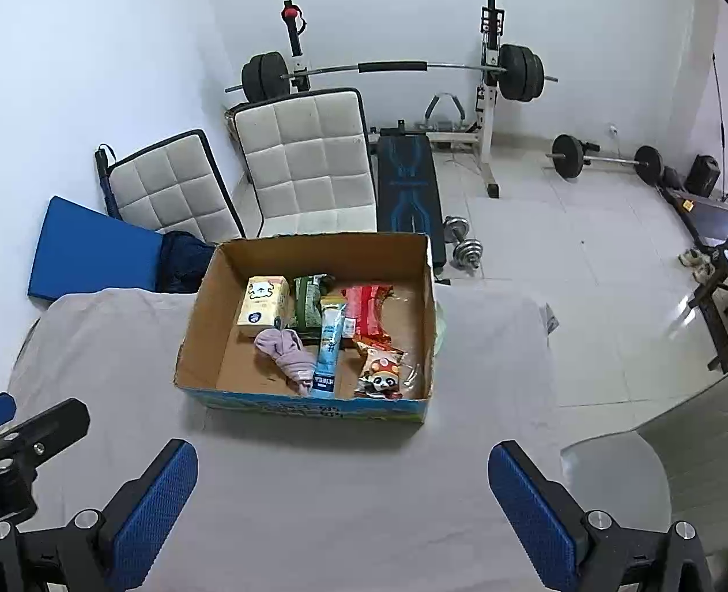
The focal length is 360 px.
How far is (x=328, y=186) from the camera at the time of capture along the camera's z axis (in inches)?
43.20

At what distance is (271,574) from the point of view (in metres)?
0.332

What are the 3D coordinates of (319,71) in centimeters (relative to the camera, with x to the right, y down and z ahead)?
(-20.5, -114.1, 152.1)

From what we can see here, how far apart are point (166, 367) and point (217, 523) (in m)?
0.273

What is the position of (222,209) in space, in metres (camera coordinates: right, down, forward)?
(-0.449, -0.287, 1.054)

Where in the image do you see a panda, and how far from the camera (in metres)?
(381,374), 0.434 metres

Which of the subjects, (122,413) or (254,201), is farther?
(254,201)

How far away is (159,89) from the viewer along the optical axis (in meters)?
1.100

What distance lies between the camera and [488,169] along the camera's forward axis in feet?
5.984

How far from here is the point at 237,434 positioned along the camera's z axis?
449mm

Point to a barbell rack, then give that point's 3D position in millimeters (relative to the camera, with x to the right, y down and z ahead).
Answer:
(489, 77), at (633, -1119, 1459)

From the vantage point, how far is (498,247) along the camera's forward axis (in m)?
1.531

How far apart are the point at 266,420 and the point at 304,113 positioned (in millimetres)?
845

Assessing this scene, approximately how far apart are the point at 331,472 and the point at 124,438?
355mm

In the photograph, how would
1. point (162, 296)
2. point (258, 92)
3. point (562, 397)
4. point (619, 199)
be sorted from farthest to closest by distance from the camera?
point (619, 199) > point (258, 92) > point (562, 397) > point (162, 296)

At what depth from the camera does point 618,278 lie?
1386 millimetres

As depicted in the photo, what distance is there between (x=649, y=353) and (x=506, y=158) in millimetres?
1392

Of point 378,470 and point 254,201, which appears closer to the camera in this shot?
point 378,470

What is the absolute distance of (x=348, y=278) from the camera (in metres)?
0.574
